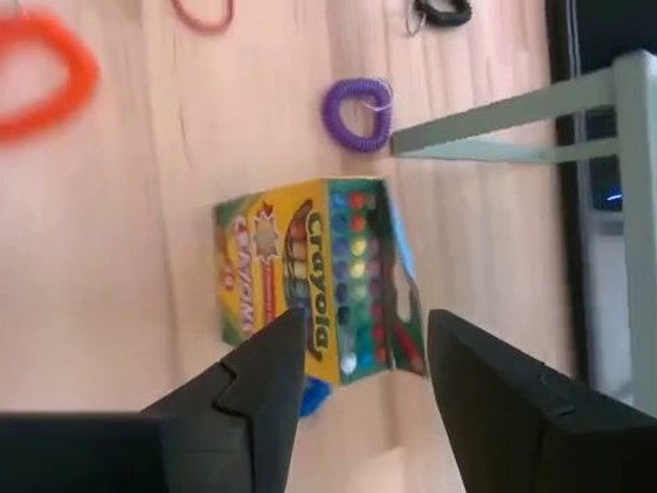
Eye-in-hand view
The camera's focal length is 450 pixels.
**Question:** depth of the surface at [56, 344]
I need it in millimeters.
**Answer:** Close to 186 millimeters.

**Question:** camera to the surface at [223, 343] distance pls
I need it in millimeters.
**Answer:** The depth is 229 millimeters.

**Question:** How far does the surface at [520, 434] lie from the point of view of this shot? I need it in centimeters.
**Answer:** Somewhere near 6.3 centimeters.

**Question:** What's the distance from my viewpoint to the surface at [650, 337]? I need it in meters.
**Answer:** The surface at [650, 337] sits about 0.183 meters away.

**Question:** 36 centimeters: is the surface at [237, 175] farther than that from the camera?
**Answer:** Nope.

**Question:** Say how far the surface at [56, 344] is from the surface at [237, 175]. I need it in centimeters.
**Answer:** Around 11.4 centimeters.

